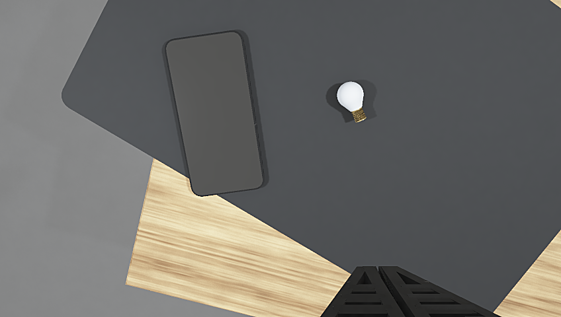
- Find the distance between the bulb at pixel 352,99 and the camera. Use mm.
- 345mm
- Depth reading at the phone at pixel 215,112? Use mm.
- 363mm
- Find which of the spot at 307,201 and the spot at 70,240 lies farther from the camera.
- the spot at 70,240
